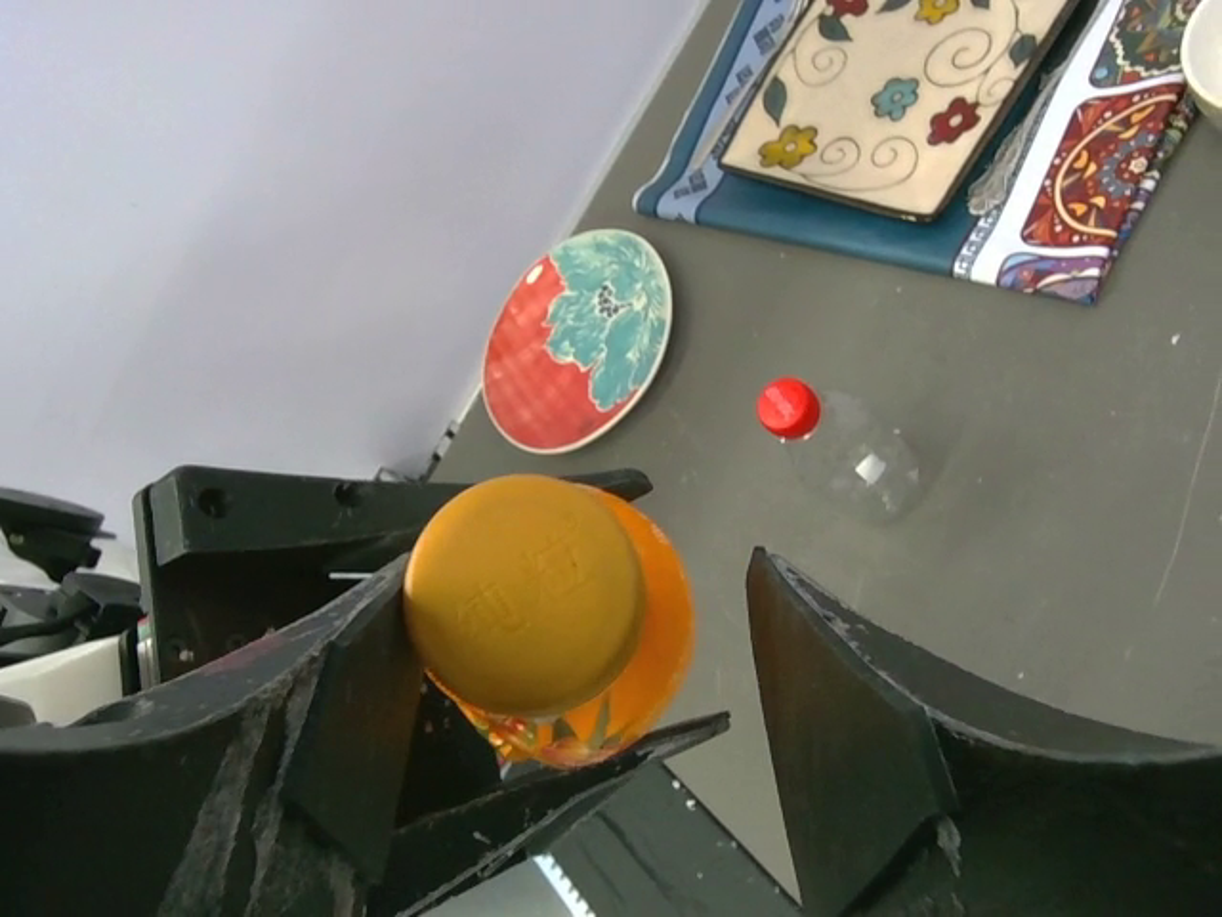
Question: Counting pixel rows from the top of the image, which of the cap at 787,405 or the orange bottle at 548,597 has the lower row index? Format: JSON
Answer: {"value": "the cap"}

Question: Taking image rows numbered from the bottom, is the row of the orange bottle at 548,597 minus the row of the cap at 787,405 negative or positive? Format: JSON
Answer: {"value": "negative"}

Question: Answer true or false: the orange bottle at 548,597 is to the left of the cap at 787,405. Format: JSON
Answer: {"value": "true"}

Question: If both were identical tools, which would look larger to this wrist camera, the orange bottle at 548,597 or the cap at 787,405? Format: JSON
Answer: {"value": "the orange bottle"}

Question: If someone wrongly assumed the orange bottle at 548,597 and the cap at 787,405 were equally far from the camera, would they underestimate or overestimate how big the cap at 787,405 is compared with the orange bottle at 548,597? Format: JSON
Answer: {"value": "underestimate"}

